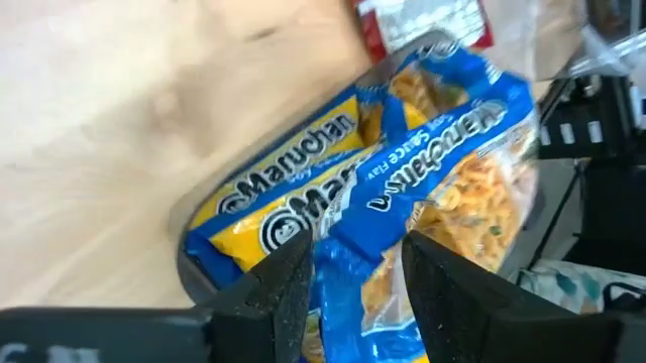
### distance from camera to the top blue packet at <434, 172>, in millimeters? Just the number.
135

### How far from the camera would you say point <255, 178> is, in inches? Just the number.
6.7

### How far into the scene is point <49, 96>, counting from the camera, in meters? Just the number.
0.153

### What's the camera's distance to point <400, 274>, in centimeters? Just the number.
12.3

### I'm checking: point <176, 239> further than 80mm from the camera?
Yes

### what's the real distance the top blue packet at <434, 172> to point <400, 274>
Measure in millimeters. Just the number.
44

